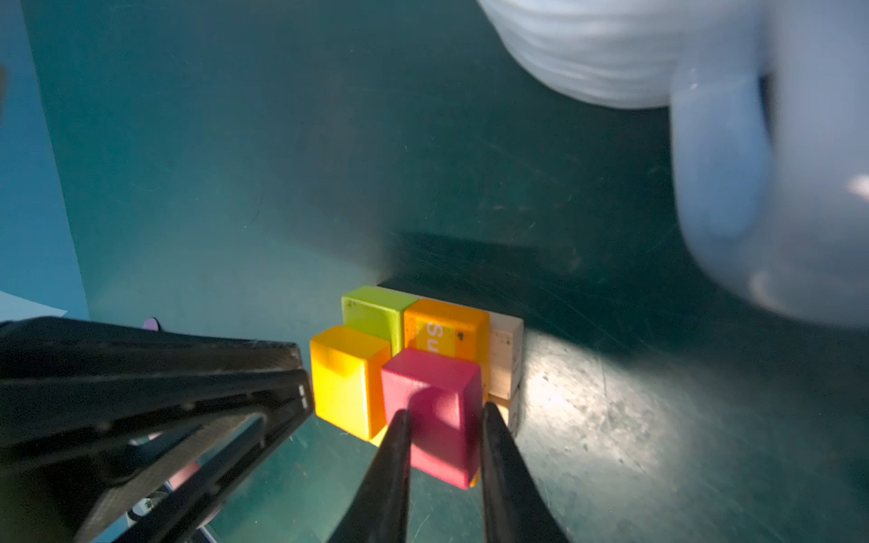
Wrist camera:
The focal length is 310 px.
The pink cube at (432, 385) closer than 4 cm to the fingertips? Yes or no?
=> Yes.
